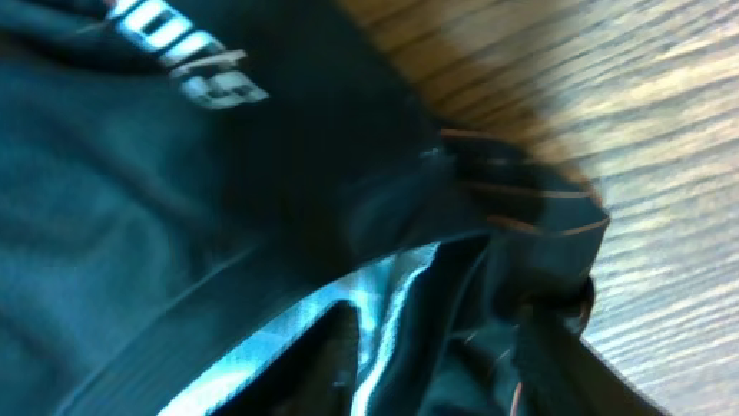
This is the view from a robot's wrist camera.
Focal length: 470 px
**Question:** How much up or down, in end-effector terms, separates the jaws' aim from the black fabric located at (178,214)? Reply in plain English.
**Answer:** That's 0.5 inches up, gripper frame.

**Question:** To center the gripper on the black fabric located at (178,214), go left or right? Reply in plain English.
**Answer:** Should be left.

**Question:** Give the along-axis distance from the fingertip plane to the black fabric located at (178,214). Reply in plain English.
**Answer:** 0.8 inches more.

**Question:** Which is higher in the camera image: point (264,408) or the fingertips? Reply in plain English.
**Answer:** The fingertips are higher in the camera image.

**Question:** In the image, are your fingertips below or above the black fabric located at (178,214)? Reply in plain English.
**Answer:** The fingertips appear below the black fabric located at (178,214) in the image.

